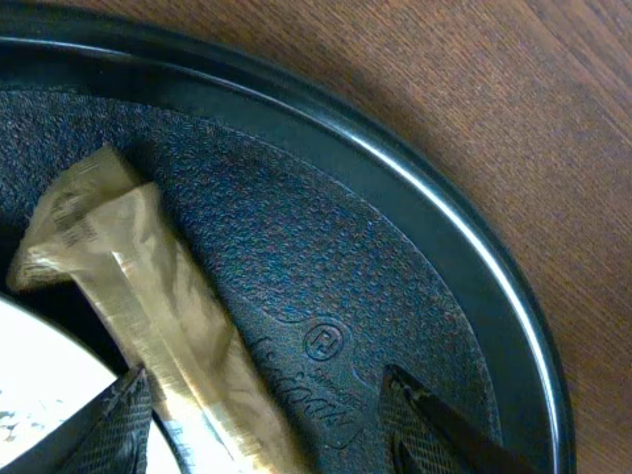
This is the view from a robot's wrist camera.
Q: Determine if the end effector, advanced 1 centimeter along its pointing direction, would still be short of the gold wrapper at (156, 310). Write 1 for yes and 0 for no.
A: 1
Q: Side offset from my fingertips to the gold wrapper at (156, 310)? Report lengths in cm. Round it. Number only. Count right as positive.
A: -3
